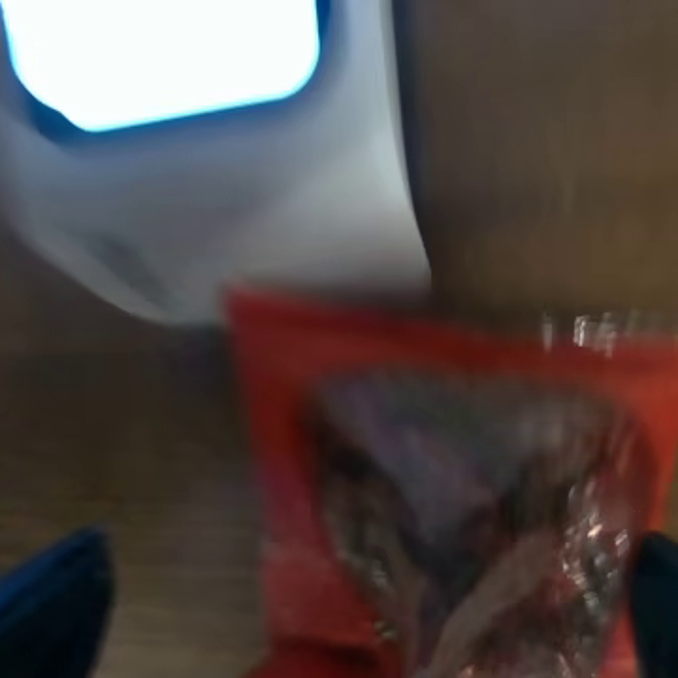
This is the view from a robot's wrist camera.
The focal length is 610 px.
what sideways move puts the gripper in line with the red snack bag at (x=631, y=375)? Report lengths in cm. right: 5.9cm
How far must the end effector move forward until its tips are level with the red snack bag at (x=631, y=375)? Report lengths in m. 0.049m
